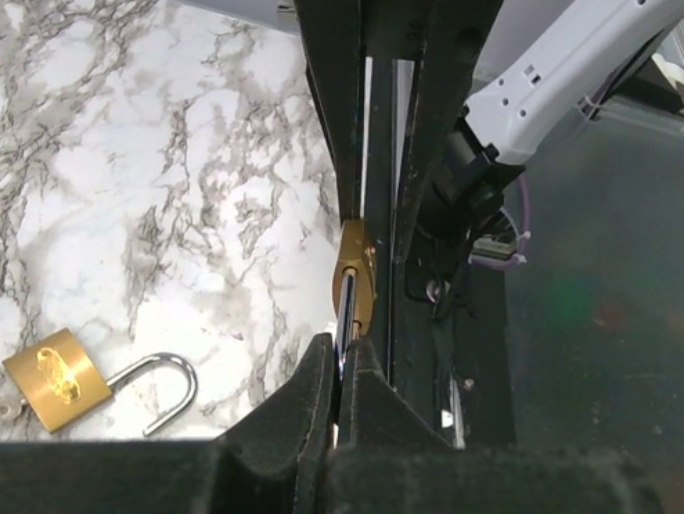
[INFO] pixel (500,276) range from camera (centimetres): 58.8
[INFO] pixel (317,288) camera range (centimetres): 52.6
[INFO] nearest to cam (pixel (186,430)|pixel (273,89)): pixel (186,430)
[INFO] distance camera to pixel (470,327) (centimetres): 54.5
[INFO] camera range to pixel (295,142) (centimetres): 61.2
